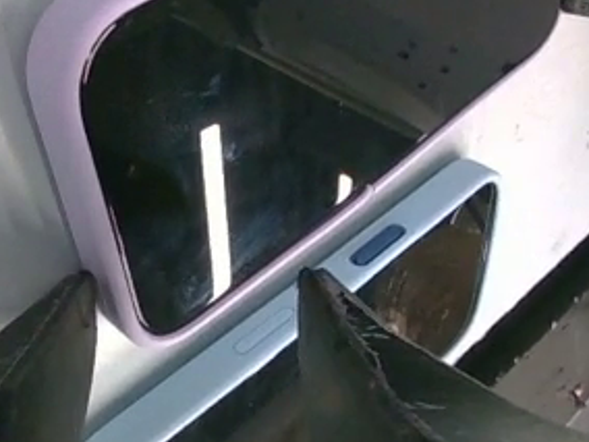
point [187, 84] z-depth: 5 in
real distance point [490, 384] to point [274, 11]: 10 in
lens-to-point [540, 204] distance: 13 in
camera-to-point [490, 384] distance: 14 in
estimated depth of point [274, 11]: 6 in
